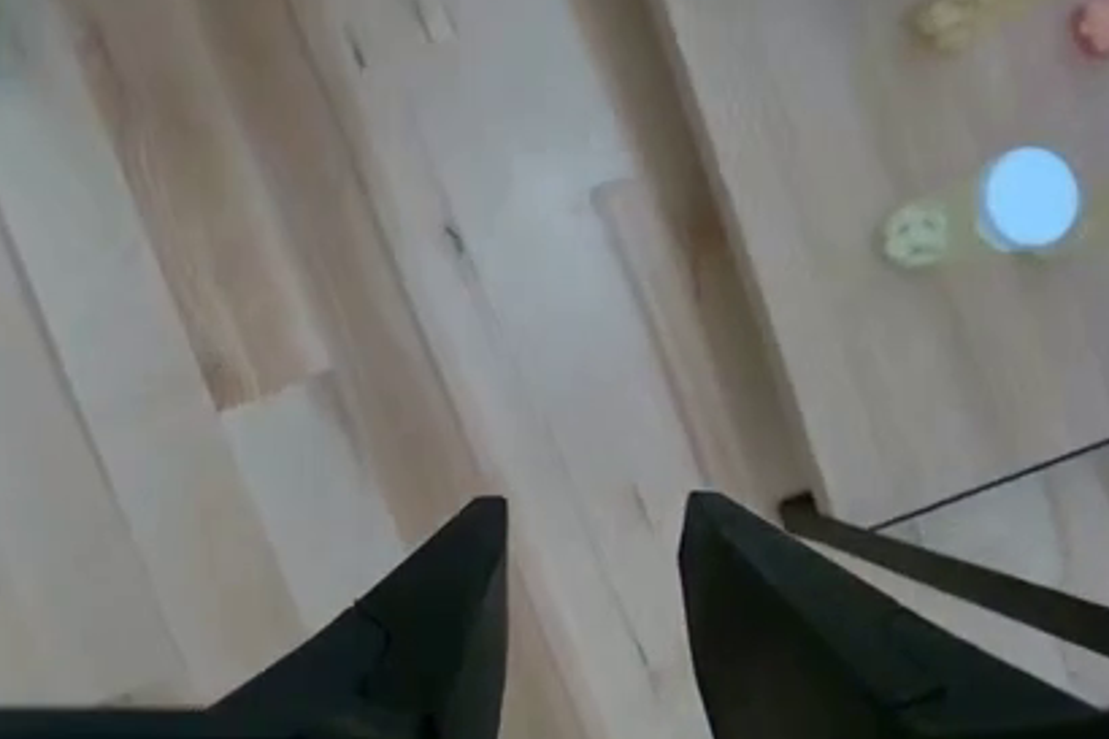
What's the actual width across the white cap at (1029, 188) in cm? No need to be exact. Just the number.
3

How far away does the white cap at (1029, 188) sit from the point where this was shot in cm? No need to be exact. Just the number.
23

